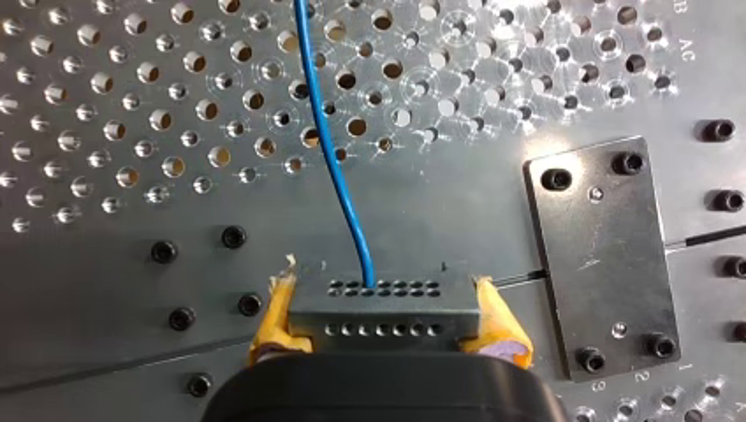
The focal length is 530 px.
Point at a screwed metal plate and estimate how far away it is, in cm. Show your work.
Pixel: (597, 215)
Opposite edges: (585, 148), (626, 369)
Span in pixels = sqrt((626 - 585)**2 + (369 - 148)**2) = 225 px
Actual span ~ 9.9 cm
Distance = focal length * actual span / span in pixels = 530 * 9.9 / 225 = 23.3 cm
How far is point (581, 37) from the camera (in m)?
0.22
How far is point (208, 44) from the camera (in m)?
0.22
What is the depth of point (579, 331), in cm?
23.2
